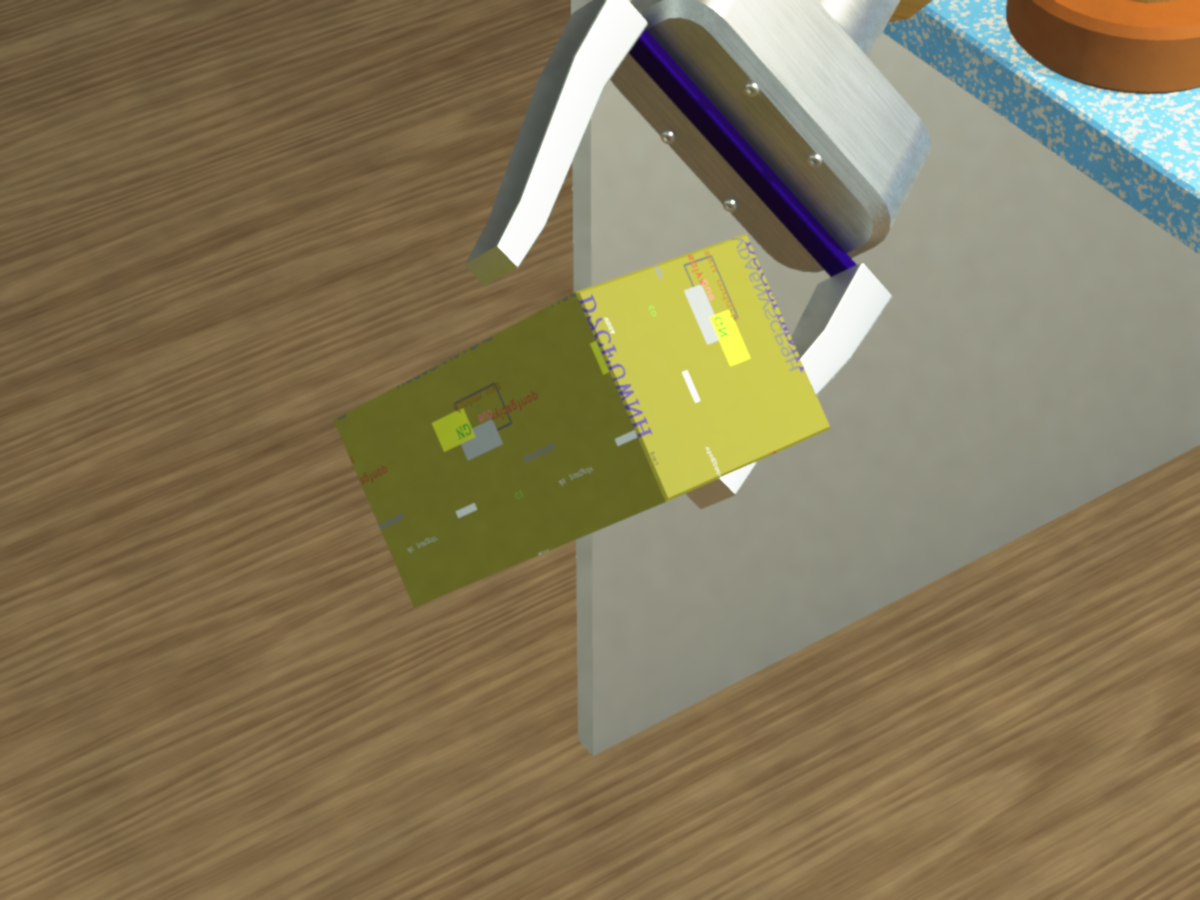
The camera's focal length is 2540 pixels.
- how far is the spot at (590, 538) from the box seen at (581, 418) in real life
- About 0.99 m
- Tell me if the box seen at (581, 418) is beyond 2 m from the camera.
- Nope
- Does the gap between the lens and the spot at (46, 336) exceed 4 m?
- Nope
- Could you tell me how far apart the spot at (272, 655) and the spot at (578, 209) really are?
- About 0.55 m
- Tell me how far into the scene the spot at (194, 543) sits, measured from the camera.
- About 2.04 m
- Which is further into the scene, the spot at (590, 538) or the spot at (379, 212)?
- The spot at (379, 212)
- Let me know the depth of the spot at (369, 516).
- About 2.07 m
- Does the spot at (272, 655) or the spot at (578, 209) sit farther from the camera?
- The spot at (272, 655)
